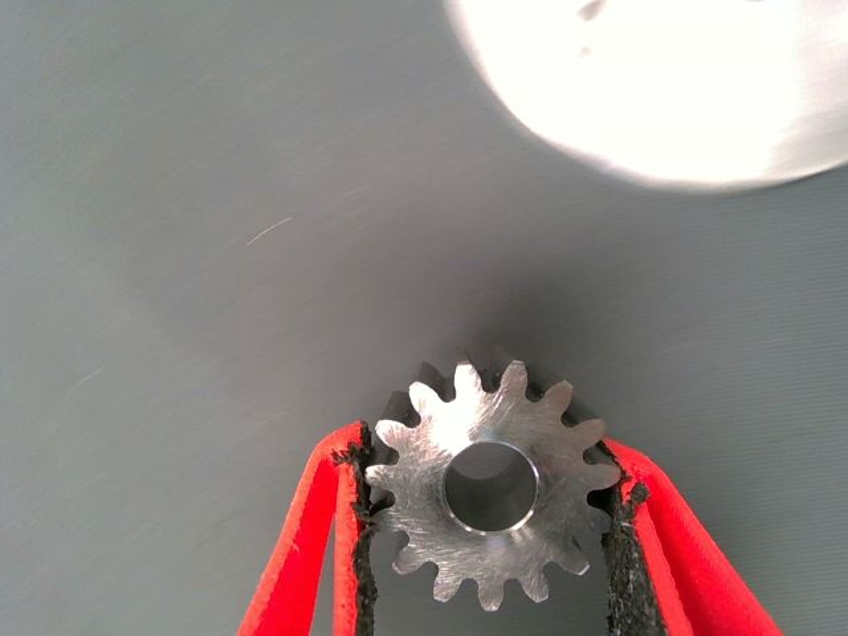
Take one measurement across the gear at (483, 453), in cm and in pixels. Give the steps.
Physical size: about 3.9 cm
Edge pixels: (455, 372), (534, 600)
Apparent size = sqrt((534 - 455)^2 + (600 - 372)^2) = 241 px
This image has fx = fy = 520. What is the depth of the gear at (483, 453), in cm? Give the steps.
Distance = focal length * physical size / apparent size = 520 * 3.9 / 241 = 8.4 cm
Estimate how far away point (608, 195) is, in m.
0.130
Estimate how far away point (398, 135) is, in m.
0.130
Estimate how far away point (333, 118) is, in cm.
13.1
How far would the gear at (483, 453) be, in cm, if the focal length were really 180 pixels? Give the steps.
Distance = focal length * physical size / apparent size = 180 * 3.9 / 241 = 2.9 cm
